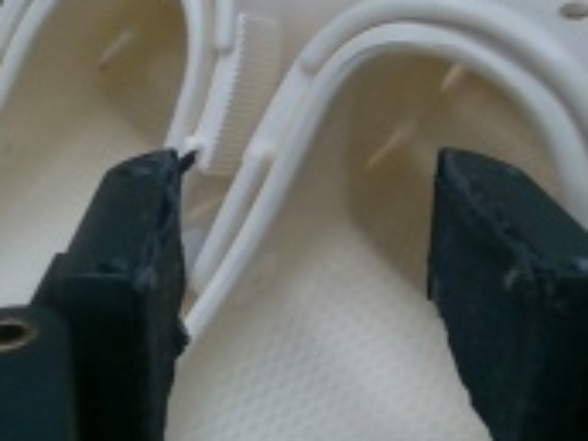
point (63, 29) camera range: 0.203 meters
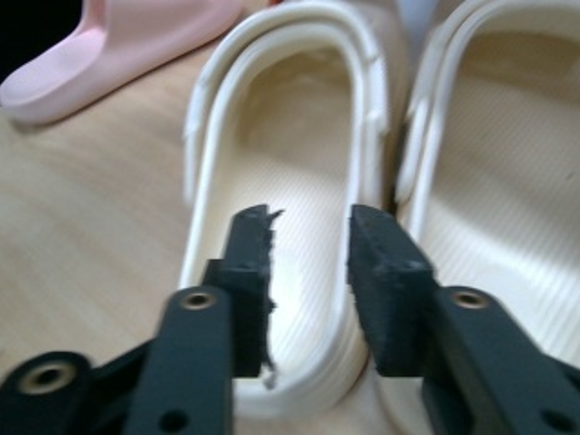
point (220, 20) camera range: 0.372 meters
